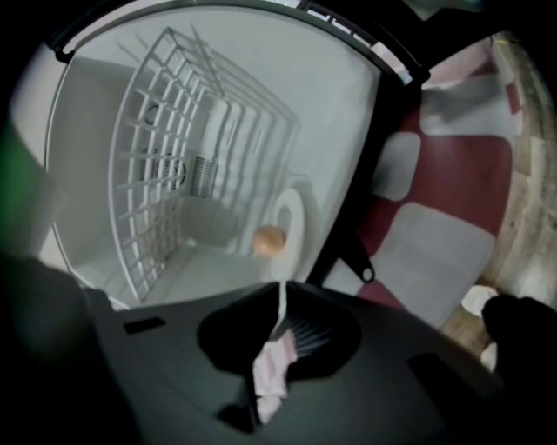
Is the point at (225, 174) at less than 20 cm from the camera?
Nope.
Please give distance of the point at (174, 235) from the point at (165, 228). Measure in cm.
~4.6 cm.
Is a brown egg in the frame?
Yep.
